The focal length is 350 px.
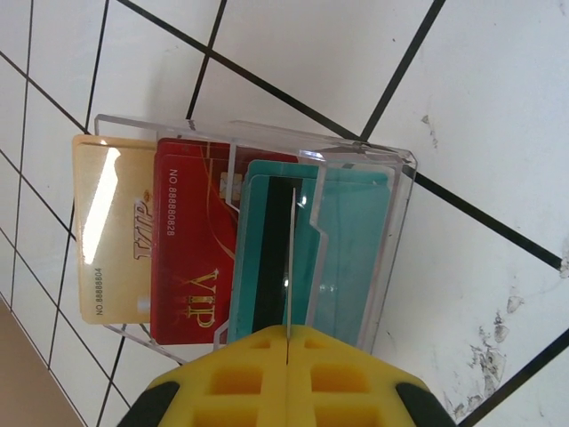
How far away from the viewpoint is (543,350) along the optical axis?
0.125 m

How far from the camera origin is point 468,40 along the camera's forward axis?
0.396 feet

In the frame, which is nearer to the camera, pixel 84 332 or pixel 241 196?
pixel 241 196

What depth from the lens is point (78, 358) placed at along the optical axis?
350 millimetres

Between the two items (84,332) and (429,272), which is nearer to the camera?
(429,272)

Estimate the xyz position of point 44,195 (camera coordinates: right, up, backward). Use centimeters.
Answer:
(-22.4, 1.9, -32.8)

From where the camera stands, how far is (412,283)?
14.7 cm

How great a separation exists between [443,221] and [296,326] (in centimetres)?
7.9

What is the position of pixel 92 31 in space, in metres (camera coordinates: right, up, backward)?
(-0.132, 0.127, -0.241)

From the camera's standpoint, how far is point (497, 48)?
11.7 centimetres

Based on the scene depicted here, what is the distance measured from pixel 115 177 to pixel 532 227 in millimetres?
160

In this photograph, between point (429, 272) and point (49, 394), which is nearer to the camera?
point (429, 272)

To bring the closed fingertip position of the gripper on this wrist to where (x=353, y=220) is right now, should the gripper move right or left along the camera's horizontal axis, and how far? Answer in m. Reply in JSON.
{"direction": "right", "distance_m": 0.026}

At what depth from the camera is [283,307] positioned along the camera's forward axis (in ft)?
0.449

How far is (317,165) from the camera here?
12.3 centimetres

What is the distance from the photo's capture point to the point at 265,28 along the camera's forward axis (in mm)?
165

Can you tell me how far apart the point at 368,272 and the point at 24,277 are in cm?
41.7

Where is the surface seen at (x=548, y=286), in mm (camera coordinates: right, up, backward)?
(92, -25, -120)

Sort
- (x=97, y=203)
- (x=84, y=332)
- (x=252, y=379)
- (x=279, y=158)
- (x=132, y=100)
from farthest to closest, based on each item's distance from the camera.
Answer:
(x=84, y=332), (x=132, y=100), (x=97, y=203), (x=279, y=158), (x=252, y=379)

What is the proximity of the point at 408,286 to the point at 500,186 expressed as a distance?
53 millimetres

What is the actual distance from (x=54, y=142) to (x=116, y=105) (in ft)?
0.333

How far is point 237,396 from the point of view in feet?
0.198

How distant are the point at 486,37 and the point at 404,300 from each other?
10.3 centimetres

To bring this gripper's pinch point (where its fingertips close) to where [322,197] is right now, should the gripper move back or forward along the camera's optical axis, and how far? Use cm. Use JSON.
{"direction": "forward", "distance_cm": 3.2}

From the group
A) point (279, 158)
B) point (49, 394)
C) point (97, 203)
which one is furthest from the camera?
point (49, 394)

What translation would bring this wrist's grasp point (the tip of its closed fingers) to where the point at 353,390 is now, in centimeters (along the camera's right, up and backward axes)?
(1.3, -0.2, 2.1)

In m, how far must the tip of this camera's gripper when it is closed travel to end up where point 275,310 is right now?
0.045
